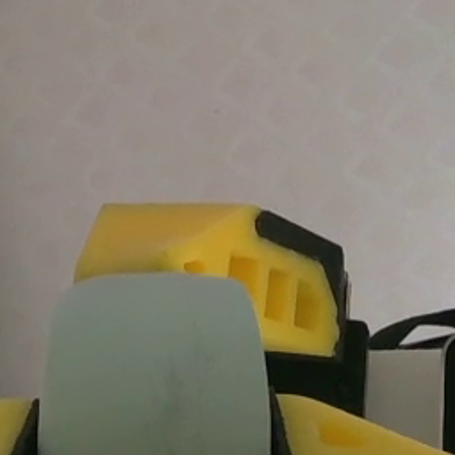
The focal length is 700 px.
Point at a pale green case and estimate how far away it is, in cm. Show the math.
Position in the image: (150, 420)
Endpoints: (38, 437), (270, 437)
Apparent size = 270 - 38 = 232 px
Real size ~ 2.7 cm
Depth = focal length * real size / apparent size = 700 * 2.7 / 232 = 8.1 cm
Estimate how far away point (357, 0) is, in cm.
65.0
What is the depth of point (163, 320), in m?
0.089
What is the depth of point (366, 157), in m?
0.660
